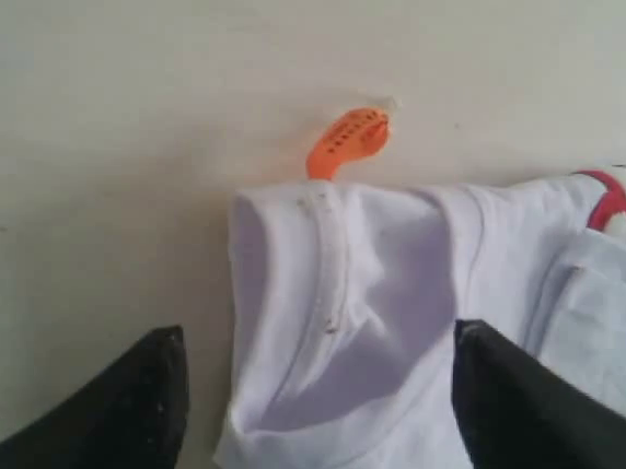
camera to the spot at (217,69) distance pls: approximately 18.2 centimeters
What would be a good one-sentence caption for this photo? A crumpled white cloth with a small orange piece sticking out from behind it lies on a pale surface, with two dark gripper fingers in front.
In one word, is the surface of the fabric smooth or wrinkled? Wrinkled
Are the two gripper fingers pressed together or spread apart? Spread apart
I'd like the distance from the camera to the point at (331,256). approximately 14.9 centimeters
